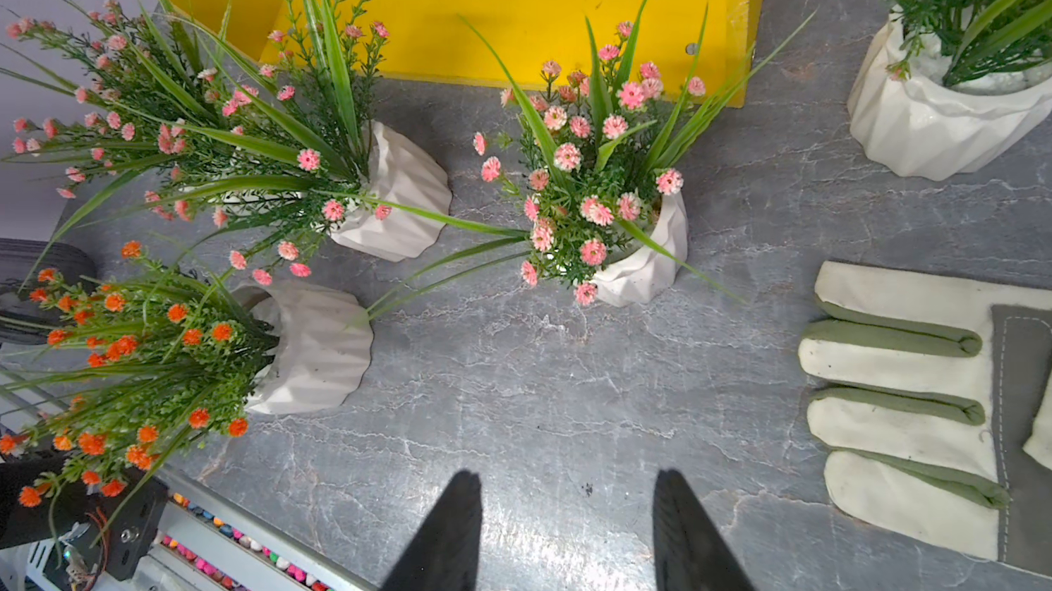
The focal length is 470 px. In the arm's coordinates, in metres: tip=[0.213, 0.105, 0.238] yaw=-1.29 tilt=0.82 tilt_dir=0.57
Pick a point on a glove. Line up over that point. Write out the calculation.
Glove: at (979, 405)
Going straight down, the gripper lands at: (671, 431)
Offset right in the picture: about 0.161 m
Offset up in the picture: about 0.015 m
Picture right, in the arm's axes = (cos(yaw), sin(yaw)) = (cos(-1.29), sin(-1.29)) = (0.277, -0.961)
Picture up, in the arm's axes = (-sin(yaw), cos(yaw)) = (0.961, 0.277)
Move = offset right * picture right + offset up * picture up = 0.161 * (0.277, -0.961) + 0.015 * (0.961, 0.277) = (0.059, -0.151) m
Target = tip + move = (0.213, 0.105) + (0.059, -0.151) = (0.272, -0.046) m
Length of the move = sqrt(0.059^2 + (-0.151)^2) = 0.162 m
Already lined up (within 0.02 m)? 0.162 >= 0.02, so no
